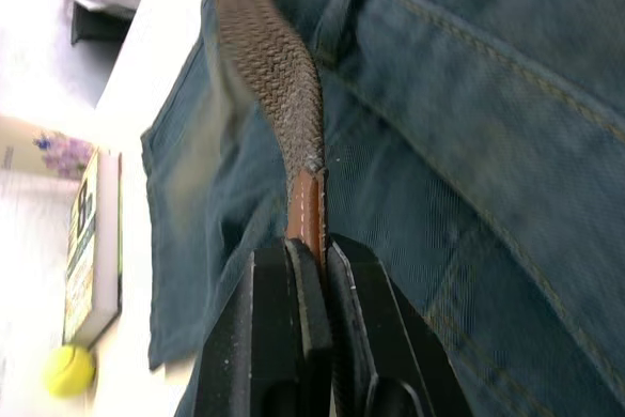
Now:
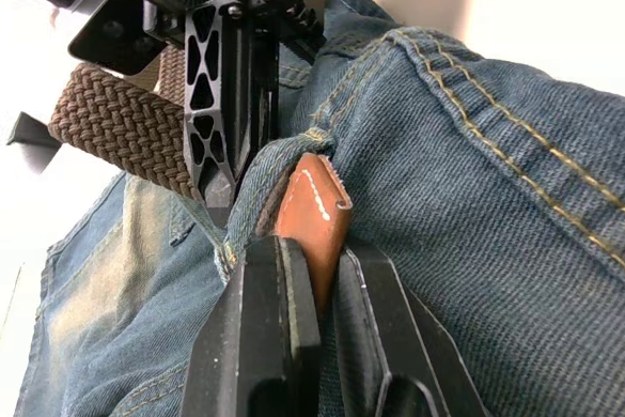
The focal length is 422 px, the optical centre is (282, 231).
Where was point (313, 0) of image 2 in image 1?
out of view
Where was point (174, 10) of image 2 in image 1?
out of view
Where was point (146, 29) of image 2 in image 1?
out of view
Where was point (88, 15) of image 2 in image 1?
out of view
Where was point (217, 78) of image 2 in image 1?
out of view
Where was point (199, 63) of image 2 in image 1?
out of view
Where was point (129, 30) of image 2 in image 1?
out of view
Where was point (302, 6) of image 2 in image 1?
out of view
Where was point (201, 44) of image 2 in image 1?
out of view
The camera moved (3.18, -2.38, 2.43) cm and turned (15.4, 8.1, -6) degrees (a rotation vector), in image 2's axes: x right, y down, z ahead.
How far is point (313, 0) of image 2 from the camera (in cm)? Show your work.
Same point in image 1: out of view, so can't triangulate
Depth ≈ 14.7 cm
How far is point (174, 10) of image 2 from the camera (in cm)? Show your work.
Same point in image 1: out of view, so can't triangulate
Depth ≈ 14.1 cm
